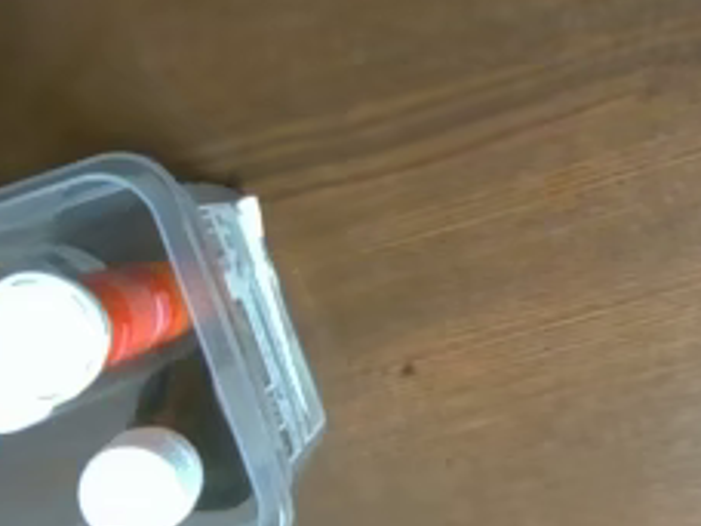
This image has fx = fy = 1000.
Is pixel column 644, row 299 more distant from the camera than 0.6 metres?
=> Nope
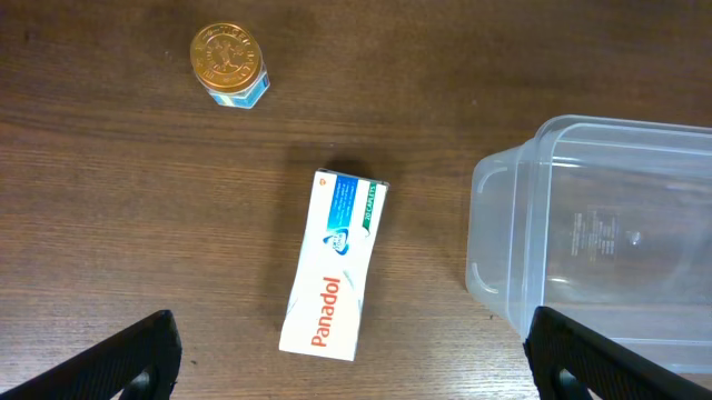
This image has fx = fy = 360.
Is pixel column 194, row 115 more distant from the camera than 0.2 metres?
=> Yep
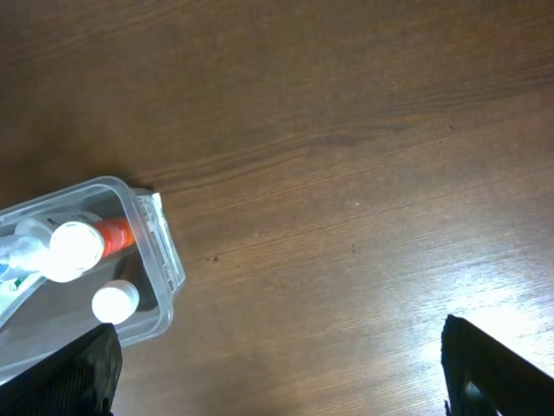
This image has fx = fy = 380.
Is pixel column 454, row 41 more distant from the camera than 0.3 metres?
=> Yep
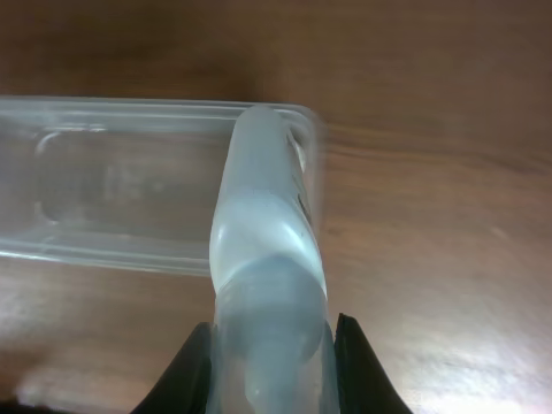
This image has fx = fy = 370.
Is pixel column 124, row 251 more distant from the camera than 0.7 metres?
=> Nope
